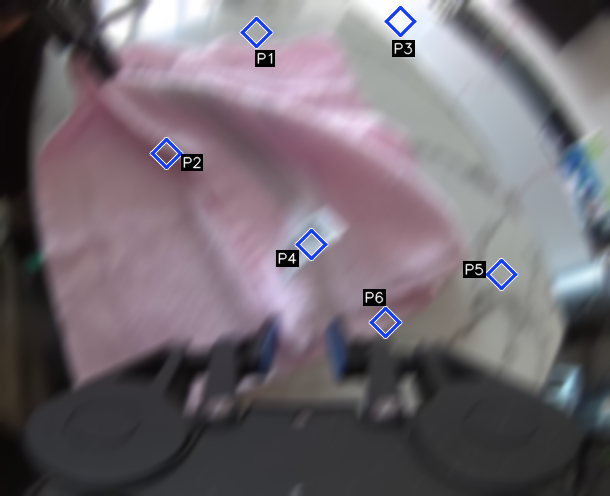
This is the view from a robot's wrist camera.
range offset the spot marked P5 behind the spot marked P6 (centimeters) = 10
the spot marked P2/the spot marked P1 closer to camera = spot marked P2
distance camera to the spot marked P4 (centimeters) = 14
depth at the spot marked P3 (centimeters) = 111
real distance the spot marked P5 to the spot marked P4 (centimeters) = 25
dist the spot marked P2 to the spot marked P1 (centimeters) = 21
